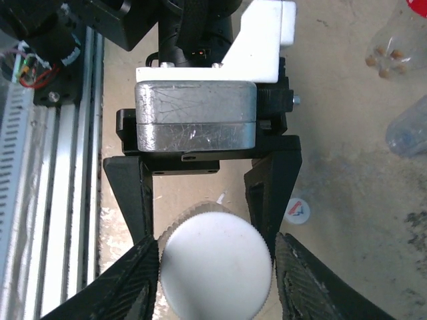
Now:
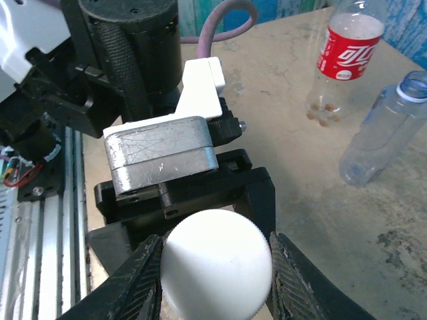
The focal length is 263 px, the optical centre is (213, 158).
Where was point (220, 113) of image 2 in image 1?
moved
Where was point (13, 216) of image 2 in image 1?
[29, 118]
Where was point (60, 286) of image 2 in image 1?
[71, 195]
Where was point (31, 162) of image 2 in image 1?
[47, 63]
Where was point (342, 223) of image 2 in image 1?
[372, 192]
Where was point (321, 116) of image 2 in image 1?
[384, 64]
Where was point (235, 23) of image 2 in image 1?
out of view
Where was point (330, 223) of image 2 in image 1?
[358, 189]
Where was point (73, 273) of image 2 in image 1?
[83, 186]
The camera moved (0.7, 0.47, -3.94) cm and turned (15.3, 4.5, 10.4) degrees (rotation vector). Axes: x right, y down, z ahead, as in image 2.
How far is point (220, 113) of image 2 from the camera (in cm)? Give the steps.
In image 1: it moved, so can't triangulate
Depth ≈ 11.7 cm
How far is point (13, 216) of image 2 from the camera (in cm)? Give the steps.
In image 1: (29, 118)
Lens distortion: small
With the camera's turn undone = (29, 118) rotated by (-15.3, -4.5, -10.4) degrees = (-4, 227)
Parallax in x = -4 − 13 = -17 px
Pixels from centre = -4 − 213 = -217 px
Depth = (focal length × move right − pixels from centre × move ahead) ÷ parallax = (263 × 0.7 − (-217) × (-3.94)) ÷ (-17) = (184.1 − 854.98) ÷ (-17) = -670.88 ÷ (-17) = 39.5 cm
